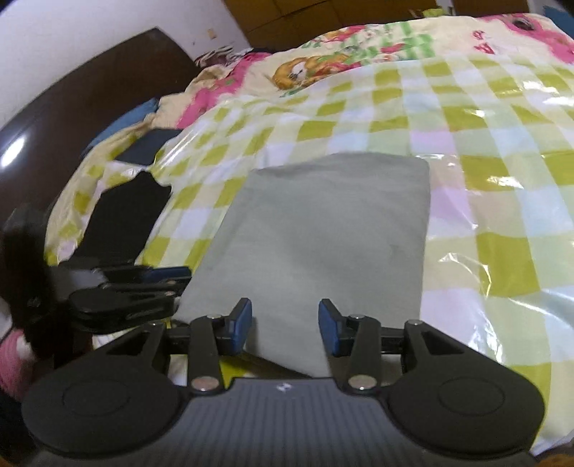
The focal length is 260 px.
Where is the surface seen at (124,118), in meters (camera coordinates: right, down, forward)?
(-0.637, -0.481, 0.843)

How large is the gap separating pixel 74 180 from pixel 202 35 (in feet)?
5.38

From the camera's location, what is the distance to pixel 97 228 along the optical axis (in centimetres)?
47.9

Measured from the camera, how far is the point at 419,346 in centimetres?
6.8

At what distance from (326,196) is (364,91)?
1.126ft

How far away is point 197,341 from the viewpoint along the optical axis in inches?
3.03

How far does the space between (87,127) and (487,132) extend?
1.28 m

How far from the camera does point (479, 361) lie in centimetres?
5.3

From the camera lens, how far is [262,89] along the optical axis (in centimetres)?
80.5

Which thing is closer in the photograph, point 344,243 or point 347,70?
point 344,243

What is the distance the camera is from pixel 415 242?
0.19m

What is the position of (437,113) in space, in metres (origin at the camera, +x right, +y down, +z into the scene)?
(0.220, -0.180, 0.303)

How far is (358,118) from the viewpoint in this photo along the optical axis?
38.4 centimetres

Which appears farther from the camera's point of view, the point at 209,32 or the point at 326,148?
the point at 209,32

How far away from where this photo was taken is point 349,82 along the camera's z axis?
513 millimetres

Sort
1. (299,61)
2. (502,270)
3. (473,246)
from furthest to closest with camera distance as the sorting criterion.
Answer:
1. (299,61)
2. (473,246)
3. (502,270)

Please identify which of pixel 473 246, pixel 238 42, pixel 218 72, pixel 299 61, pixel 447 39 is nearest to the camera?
pixel 473 246

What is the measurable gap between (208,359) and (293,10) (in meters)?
2.50

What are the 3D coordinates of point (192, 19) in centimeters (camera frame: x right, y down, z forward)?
(-69.8, -168.1, 142.6)

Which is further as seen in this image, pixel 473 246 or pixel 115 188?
pixel 115 188

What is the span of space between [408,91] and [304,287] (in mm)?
406

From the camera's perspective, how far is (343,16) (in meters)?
1.56

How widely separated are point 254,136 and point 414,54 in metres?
0.44
